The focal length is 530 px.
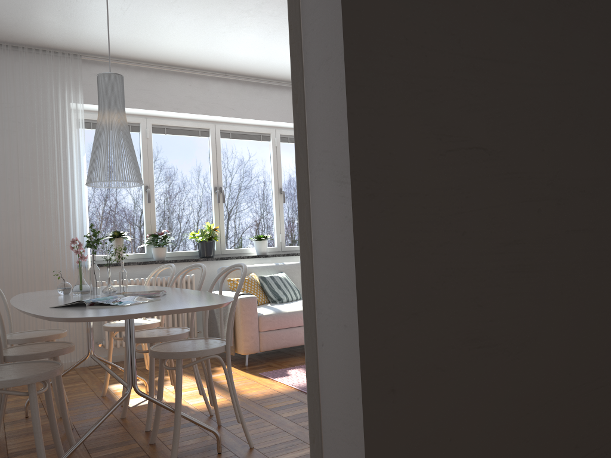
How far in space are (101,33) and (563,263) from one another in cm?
459

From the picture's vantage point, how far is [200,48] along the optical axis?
497cm

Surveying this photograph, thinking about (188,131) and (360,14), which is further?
(188,131)

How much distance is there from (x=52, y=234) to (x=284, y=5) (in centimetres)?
282

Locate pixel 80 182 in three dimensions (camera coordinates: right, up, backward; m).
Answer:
(-2.06, 0.51, -4.86)

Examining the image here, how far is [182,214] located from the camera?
18.6ft

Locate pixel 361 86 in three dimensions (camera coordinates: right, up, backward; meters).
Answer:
(0.07, 0.20, -0.70)

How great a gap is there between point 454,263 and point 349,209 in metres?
0.20

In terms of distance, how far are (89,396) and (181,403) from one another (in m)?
1.62

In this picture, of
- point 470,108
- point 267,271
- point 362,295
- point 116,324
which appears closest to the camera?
point 362,295

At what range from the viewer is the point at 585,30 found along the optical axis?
3.23 ft

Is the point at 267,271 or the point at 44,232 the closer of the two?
the point at 44,232

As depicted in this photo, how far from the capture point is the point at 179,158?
5691 millimetres

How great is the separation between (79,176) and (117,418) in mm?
2495

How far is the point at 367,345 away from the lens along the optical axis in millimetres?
691

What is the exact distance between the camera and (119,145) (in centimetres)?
274

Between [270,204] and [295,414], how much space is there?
3434mm

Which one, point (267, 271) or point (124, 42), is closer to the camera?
point (124, 42)

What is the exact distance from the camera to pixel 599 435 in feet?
3.12

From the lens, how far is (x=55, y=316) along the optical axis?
2.00 meters

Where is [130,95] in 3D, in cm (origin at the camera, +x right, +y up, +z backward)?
(-172, 141, -520)

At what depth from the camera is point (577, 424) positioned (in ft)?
3.01

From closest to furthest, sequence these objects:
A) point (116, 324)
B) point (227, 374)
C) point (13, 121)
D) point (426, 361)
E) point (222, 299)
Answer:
point (426, 361) < point (222, 299) < point (227, 374) < point (116, 324) < point (13, 121)
